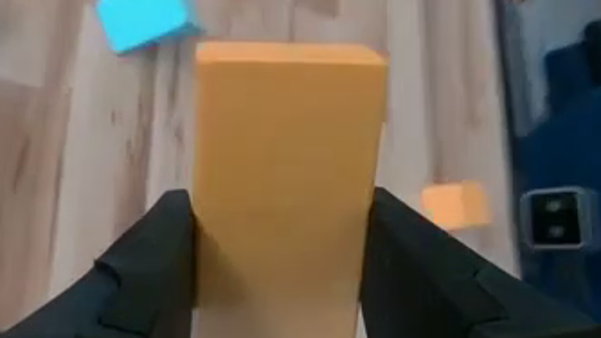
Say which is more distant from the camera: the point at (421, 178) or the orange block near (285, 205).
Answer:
The point at (421, 178).
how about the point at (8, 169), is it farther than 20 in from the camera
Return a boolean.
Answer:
False
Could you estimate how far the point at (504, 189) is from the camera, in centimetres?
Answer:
48.3 cm.
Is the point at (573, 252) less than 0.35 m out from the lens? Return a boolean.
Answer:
False
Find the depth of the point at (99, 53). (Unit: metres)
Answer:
0.280 m.
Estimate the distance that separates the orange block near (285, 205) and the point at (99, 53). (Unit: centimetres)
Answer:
21.8 cm.
